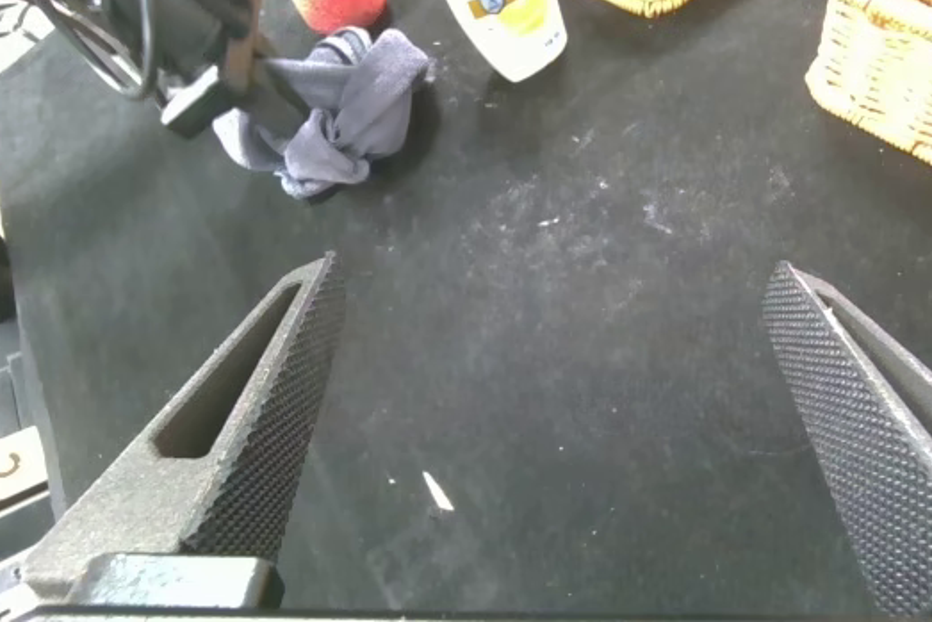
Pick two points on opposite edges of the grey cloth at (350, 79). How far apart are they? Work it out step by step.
Actual size ≈ 11.5 cm
Edges: (276, 173), (391, 28)
Size in pixels = √((391 − 276)² + (173 − 28)²) = 185 px
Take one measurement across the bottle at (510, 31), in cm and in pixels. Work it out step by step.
Actual size ≈ 6.2 cm
Edges: (466, 31), (565, 31)
Size in pixels = 565 − 466 = 99 px
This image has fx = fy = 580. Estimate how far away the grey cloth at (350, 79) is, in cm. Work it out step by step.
Depth = focal length × actual size / size in pixels = 580 × 11.5 / 185 = 36.1 cm
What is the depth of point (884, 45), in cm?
23.9
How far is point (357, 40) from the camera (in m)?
0.367
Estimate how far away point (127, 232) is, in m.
0.427
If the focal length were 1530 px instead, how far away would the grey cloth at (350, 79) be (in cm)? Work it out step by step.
Depth = focal length × actual size / size in pixels = 1530 × 11.5 / 185 = 95.1 cm
